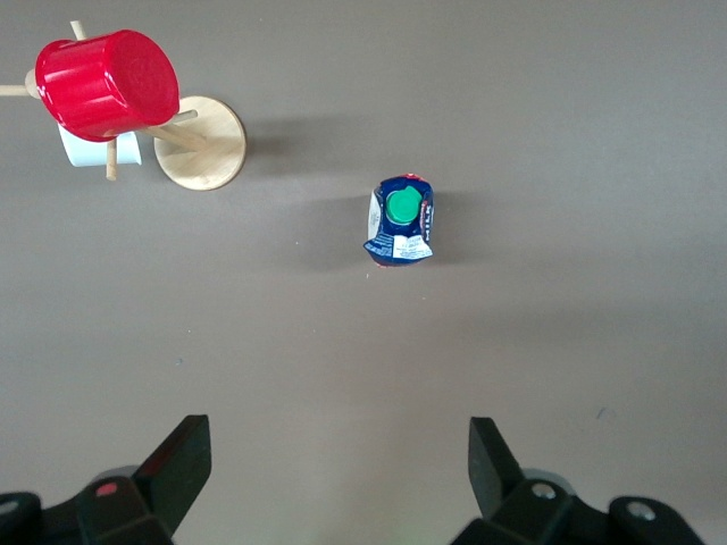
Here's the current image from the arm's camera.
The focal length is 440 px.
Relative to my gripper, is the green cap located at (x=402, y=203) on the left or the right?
Should be right.
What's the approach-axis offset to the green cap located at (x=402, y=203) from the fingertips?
0.260 m more.
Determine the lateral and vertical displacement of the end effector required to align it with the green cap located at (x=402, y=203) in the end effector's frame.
Move the gripper 0.043 m to the right and 0.109 m up.
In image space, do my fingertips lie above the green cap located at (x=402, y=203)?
No.
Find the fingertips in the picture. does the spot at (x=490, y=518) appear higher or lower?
The spot at (x=490, y=518) is lower in the picture.
